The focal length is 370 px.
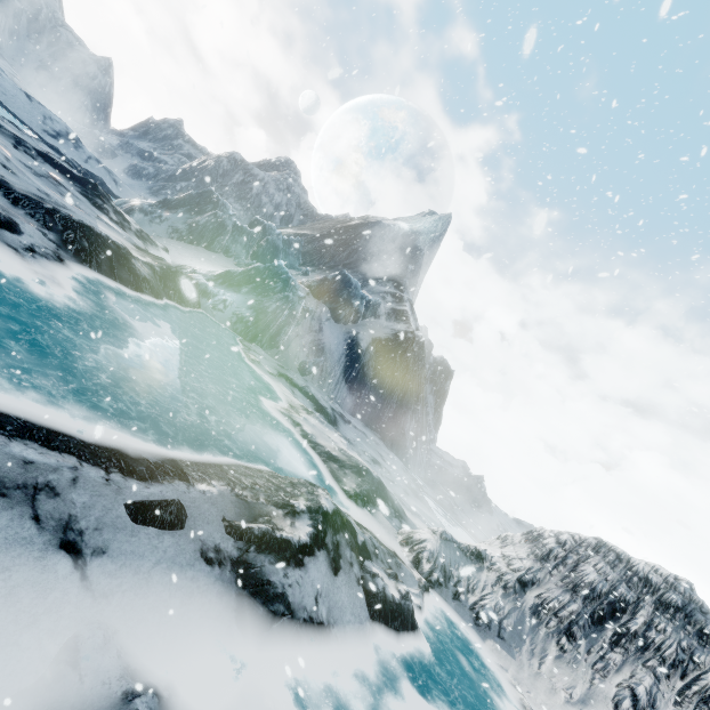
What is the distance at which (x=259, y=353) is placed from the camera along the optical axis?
22.8 meters

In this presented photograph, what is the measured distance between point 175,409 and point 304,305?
23545 mm

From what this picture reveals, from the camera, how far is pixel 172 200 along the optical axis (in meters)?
34.7

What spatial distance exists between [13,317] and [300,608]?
7.31m

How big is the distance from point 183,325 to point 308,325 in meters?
15.4

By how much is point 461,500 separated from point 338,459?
93.8 ft

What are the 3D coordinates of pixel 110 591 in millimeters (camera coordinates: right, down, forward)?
(-2433, 2346, 3618)

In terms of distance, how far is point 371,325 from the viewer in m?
37.7

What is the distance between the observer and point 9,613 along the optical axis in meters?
2.92

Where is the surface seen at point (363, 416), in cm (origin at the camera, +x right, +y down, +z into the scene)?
(71, 517, 3117)

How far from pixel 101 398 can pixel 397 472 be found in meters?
19.6

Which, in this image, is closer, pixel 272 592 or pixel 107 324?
pixel 272 592

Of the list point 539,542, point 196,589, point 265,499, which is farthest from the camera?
point 539,542

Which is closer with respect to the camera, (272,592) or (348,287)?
(272,592)

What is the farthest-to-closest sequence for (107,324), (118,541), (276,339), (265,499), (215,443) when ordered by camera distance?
(276,339), (107,324), (215,443), (265,499), (118,541)

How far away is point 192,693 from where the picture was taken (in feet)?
11.7

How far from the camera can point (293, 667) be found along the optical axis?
4714 millimetres

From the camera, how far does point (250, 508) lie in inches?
239

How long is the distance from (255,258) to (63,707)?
41842 millimetres

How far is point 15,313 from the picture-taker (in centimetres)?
698

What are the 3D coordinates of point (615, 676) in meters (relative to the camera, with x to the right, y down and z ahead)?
(7.22, 8.89, 10.27)

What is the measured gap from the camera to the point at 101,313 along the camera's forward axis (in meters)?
9.94
